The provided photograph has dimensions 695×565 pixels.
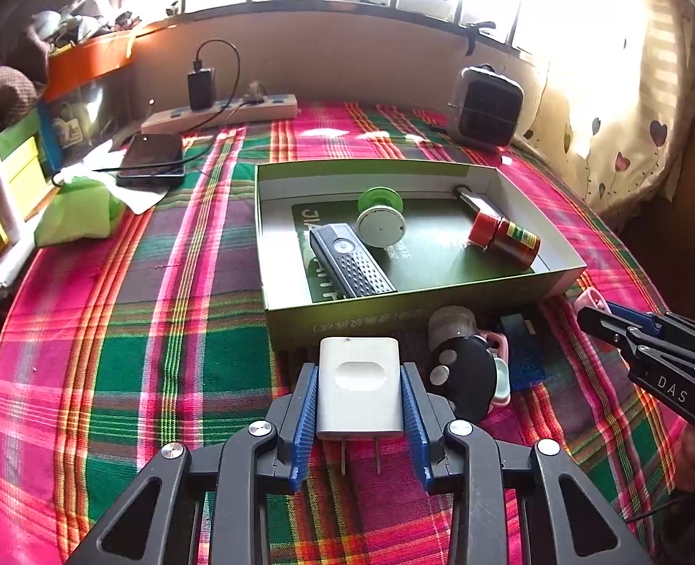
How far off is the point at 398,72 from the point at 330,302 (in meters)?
0.581

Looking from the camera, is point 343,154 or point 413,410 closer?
point 413,410

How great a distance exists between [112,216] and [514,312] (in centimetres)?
33.4

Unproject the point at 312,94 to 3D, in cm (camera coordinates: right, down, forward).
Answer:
(-7.2, -38.2, 51.2)

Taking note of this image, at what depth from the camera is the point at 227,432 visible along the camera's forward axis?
121mm

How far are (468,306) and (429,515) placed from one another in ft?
0.394

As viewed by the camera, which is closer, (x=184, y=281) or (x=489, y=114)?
(x=184, y=281)

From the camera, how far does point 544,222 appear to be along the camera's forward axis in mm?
226

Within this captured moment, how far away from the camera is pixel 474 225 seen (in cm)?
21.6

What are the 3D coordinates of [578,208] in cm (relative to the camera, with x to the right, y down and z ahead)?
(35.7, -12.0, 34.7)

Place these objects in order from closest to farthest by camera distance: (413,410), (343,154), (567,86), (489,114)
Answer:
(413,410) < (343,154) < (489,114) < (567,86)

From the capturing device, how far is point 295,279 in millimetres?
186

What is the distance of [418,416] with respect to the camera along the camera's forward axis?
8.3 centimetres

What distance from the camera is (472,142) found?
0.413 metres

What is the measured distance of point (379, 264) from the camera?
203 millimetres

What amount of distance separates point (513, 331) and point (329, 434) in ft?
0.423

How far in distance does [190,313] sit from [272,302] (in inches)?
2.09

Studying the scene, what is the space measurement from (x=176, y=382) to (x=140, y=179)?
211mm

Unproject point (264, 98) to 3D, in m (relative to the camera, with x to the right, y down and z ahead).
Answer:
(-0.141, -0.309, 0.414)

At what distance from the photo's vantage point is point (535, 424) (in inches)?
5.26

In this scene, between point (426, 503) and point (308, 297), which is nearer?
point (426, 503)

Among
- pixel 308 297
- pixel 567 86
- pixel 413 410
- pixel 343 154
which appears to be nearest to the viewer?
pixel 413 410

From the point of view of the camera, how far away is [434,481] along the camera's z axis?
6.2cm
